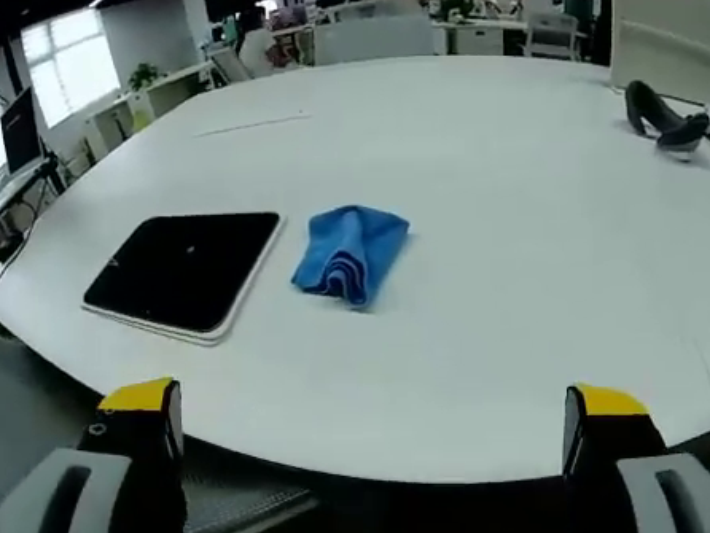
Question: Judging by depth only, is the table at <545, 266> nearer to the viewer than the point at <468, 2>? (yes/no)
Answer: Yes.

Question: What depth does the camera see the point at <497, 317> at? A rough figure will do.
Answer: 0.2 metres.

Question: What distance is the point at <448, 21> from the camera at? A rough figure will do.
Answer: 2.5 metres.

